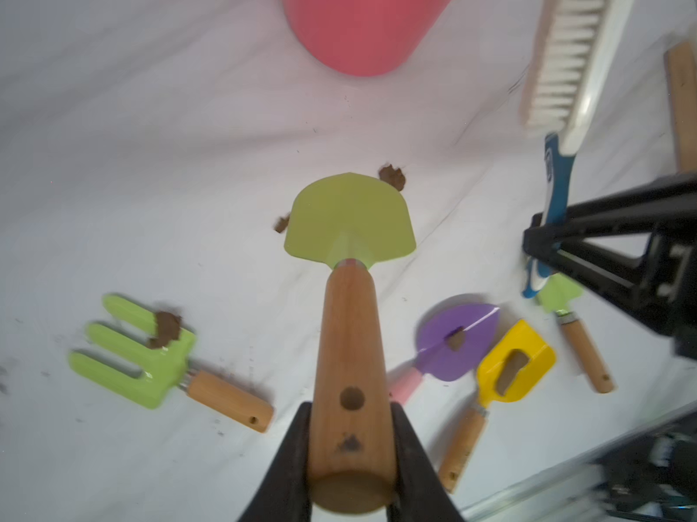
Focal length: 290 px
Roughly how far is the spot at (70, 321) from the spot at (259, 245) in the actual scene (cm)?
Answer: 17.5cm.
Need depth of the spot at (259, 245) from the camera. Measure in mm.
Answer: 297mm.
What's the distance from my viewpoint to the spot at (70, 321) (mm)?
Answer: 264mm.
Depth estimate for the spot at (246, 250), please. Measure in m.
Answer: 0.295m.
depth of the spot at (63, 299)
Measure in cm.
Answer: 26.4cm.
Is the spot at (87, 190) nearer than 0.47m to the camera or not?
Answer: Yes.
